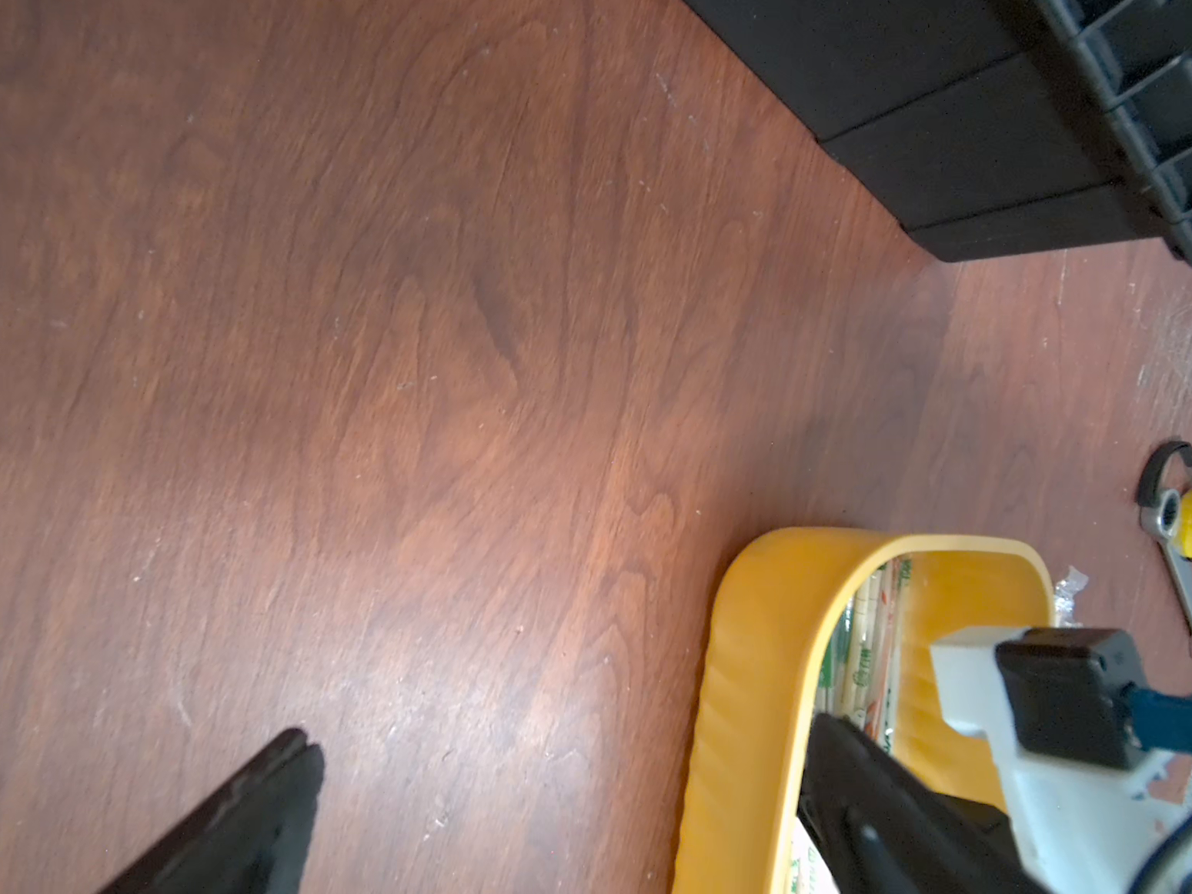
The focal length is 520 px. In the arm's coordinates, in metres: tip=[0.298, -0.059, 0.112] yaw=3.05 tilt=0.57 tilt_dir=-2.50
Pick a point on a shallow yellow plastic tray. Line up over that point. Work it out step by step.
Shallow yellow plastic tray: pixel (979, 581)
Going straight down, the gripper lands at: (452, 564)
Error right in the picture ≈ 0.247 m
Error up in the picture ≈ -0.032 m
Picture right, in the arm's axes = (cos(yaw), sin(yaw)) = (cos(3.05), sin(3.05)) = (-0.996, 0.091)
Picture up, in the arm's axes = (-sin(yaw), cos(yaw)) = (-0.091, -0.996)
Move = error right · picture right + error up · picture up = 0.247 · (-0.996, 0.091) + (-0.032) · (-0.091, -0.996) = (-0.243, 0.054) m
New position = tip + move = (0.298, -0.059) + (-0.243, 0.054) = (0.055, -0.005) m
Length of the move = √((-0.243)² + 0.054²) = 0.249 m
Lined up already (within 0.02 m)? 0.249 ≥ 0.02, so no
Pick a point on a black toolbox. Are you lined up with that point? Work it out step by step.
Black toolbox: pixel (1046, 110)
Going straight down, the gripper lands at: (452, 564)
Error right in the picture ≈ 0.180 m
Error up in the picture ≈ 0.142 m
Picture right, in the arm's axes = (cos(yaw), sin(yaw)) = (cos(3.05), sin(3.05)) = (-0.996, 0.091)
Picture up, in the arm's axes = (-sin(yaw), cos(yaw)) = (-0.091, -0.996)
Move = error right · picture right + error up · picture up = 0.180 · (-0.996, 0.091) + 0.142 · (-0.091, -0.996) = (-0.192, -0.125) m
New position = tip + move = (0.298, -0.059) + (-0.192, -0.125) = (0.106, -0.184) m
Length of the move = √((-0.192)² + (-0.125)²) = 0.229 m
Lined up (within 0.02 m)? 0.229 ≥ 0.02, so no
